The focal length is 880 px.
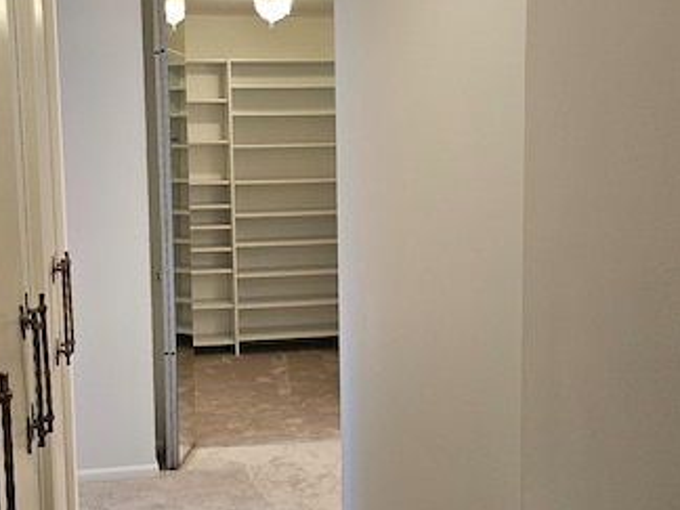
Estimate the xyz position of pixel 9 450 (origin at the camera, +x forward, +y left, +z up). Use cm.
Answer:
(119, 45, -27)

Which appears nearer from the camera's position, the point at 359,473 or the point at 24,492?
the point at 24,492

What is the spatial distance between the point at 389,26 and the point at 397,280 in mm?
615

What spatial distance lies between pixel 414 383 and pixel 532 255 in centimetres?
95

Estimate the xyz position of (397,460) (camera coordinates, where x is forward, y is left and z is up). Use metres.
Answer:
(2.20, -0.14, -0.51)

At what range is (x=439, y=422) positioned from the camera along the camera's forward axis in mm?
1873

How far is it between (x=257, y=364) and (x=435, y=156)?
4.38 metres

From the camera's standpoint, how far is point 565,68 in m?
1.03

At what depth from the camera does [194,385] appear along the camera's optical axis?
551 centimetres

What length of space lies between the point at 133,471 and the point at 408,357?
232 centimetres

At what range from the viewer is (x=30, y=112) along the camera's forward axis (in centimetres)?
202

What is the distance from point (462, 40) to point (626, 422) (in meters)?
0.92

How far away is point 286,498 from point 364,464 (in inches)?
51.2

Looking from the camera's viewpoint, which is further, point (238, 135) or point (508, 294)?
point (238, 135)

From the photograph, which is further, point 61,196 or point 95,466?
point 95,466

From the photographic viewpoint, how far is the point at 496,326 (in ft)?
5.10

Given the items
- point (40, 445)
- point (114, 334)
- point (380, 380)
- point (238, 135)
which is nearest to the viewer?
point (40, 445)

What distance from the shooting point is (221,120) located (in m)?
6.37

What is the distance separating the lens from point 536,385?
1.15 meters

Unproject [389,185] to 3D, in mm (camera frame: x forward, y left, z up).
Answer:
(2181, -121, 173)

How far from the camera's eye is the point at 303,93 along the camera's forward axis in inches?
256

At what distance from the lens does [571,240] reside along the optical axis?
3.40 ft

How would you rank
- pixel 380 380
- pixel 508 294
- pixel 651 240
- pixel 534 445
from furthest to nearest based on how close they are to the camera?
1. pixel 380 380
2. pixel 508 294
3. pixel 534 445
4. pixel 651 240
